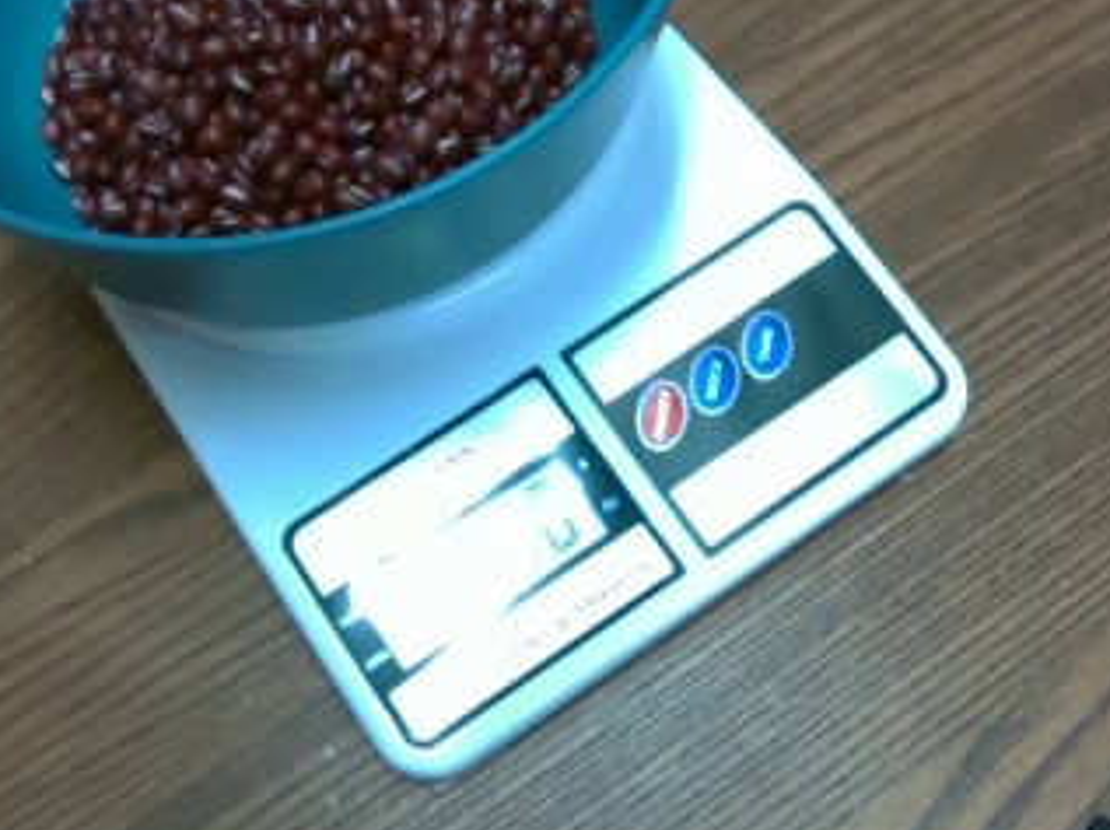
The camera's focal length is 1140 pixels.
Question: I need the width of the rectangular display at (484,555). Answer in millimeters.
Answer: 67 millimeters

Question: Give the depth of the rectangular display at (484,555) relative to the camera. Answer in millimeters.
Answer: 244 millimeters

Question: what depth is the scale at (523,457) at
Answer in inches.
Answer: 9.8 inches

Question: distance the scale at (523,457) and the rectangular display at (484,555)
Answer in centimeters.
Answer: 2.3 centimeters

